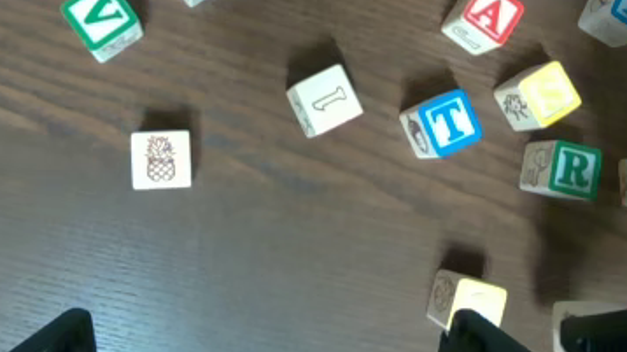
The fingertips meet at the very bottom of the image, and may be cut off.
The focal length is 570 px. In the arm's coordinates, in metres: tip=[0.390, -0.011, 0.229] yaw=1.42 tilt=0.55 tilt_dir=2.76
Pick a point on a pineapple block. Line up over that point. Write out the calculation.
Pineapple block: at (162, 147)
Going straight down, the gripper lands at: (204, 232)
Offset right in the image ≈ -0.024 m
Offset up in the image ≈ 0.046 m
Image right, in the arm's axes = (cos(yaw), sin(yaw)) = (cos(1.42), sin(1.42)) = (0.150, 0.989)
Image up, in the arm's axes = (-sin(yaw), cos(yaw)) = (-0.989, 0.150)
Move = offset right · image right + offset up · image up = -0.024 · (0.150, 0.989) + 0.046 · (-0.989, 0.150) = (-0.049, -0.017) m
New position = tip + move = (0.390, -0.011) + (-0.049, -0.017) = (0.341, -0.028) m
Distance to move = √((-0.049)² + (-0.017)²) = 0.052 m
Lined up before the move (within 0.02 m)? 0.052 ≥ 0.02, so no
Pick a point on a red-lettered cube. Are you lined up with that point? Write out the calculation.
Red-lettered cube: at (489, 11)
Going straight down, the gripper lands at: (204, 232)
Offset right in the image ≈ 0.159 m
Offset up in the image ≈ 0.127 m
Image right, in the arm's axes = (cos(yaw), sin(yaw)) = (cos(1.42), sin(1.42)) = (0.150, 0.989)
Image up, in the arm's axes = (-sin(yaw), cos(yaw)) = (-0.989, 0.150)
Move = offset right · image right + offset up · image up = 0.159 · (0.150, 0.989) + 0.127 · (-0.989, 0.150) = (-0.102, 0.176) m
New position = tip + move = (0.390, -0.011) + (-0.102, 0.176) = (0.288, 0.165) m
Distance to move = √((-0.102)² + 0.176²) = 0.203 m
Lined up (within 0.02 m)? 0.203 ≥ 0.02, so no
